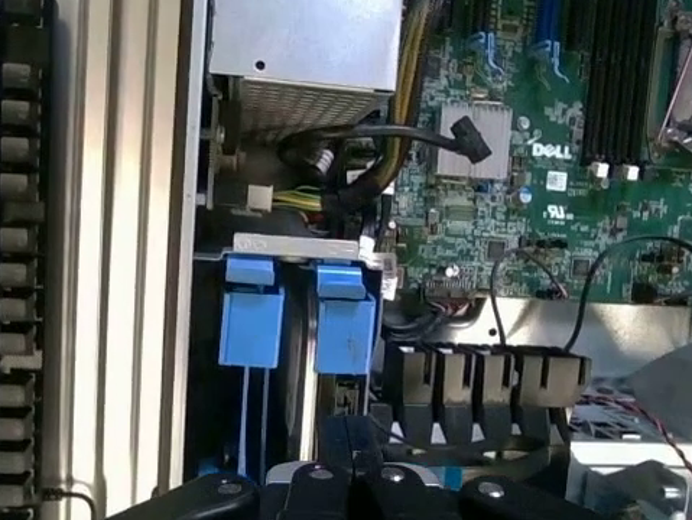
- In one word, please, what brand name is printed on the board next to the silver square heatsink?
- Dell
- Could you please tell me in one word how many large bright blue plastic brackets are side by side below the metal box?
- Two
- From the viewpoint of this shot, is the green circuit board at x=561, y=195 under 700 mm away?
- Yes.
- does the silver power supply box at x=301, y=20 sit further than 320 mm away from the lens
- No.
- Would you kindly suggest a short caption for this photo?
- Inside an open Dell computer
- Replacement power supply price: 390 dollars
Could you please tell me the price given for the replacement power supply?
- The replacement power supply costs 390 dollars.
- Is the spot at x=344, y=331 further away from the camera than the point at x=632, y=13?
- No.
